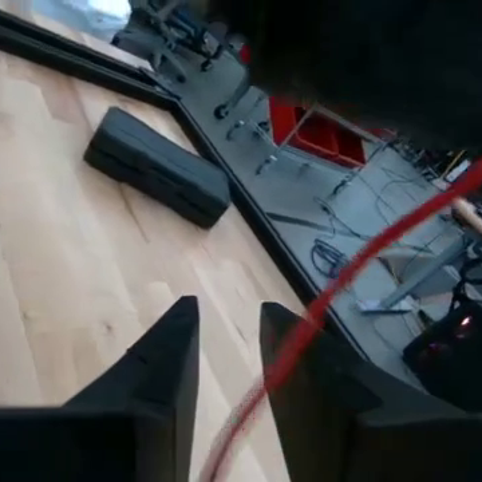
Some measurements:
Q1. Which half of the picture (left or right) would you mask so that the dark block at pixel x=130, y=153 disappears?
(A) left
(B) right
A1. (A)

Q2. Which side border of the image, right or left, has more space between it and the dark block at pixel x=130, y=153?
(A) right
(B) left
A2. (A)

